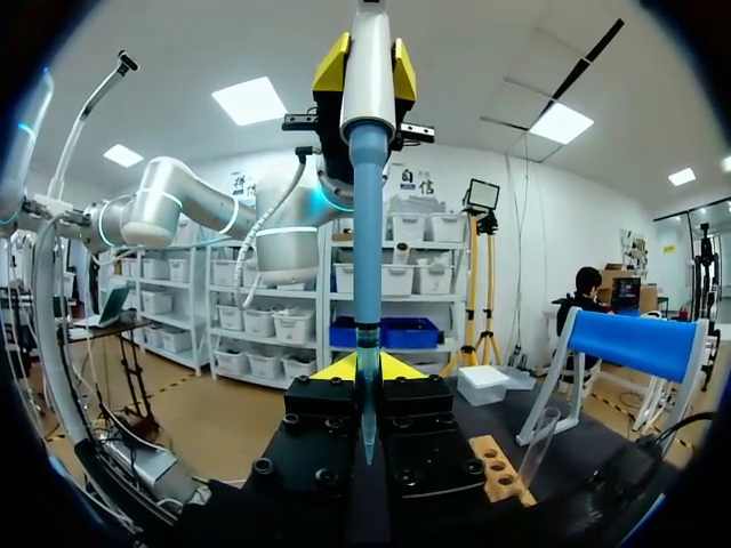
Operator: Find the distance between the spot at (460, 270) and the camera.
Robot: 7.3 feet
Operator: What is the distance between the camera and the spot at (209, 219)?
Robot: 1.6 feet
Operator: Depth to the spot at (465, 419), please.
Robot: 1.4 feet
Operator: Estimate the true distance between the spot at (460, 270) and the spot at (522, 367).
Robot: 4.7 feet
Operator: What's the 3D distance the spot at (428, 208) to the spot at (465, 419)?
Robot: 7.3 feet
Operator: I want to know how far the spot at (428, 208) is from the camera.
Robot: 7.9 feet
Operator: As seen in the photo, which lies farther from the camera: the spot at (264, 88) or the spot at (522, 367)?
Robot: the spot at (522, 367)
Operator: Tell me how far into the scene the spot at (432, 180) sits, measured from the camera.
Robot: 8.0 feet
